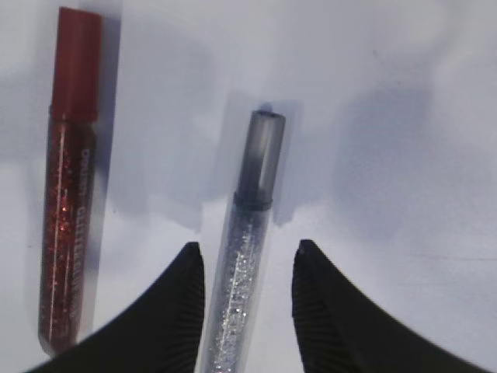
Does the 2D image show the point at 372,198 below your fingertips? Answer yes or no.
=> No
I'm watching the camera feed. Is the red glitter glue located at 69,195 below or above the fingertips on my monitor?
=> Above
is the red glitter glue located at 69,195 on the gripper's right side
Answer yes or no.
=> No
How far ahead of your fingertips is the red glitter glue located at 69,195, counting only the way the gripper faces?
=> 1.4 cm
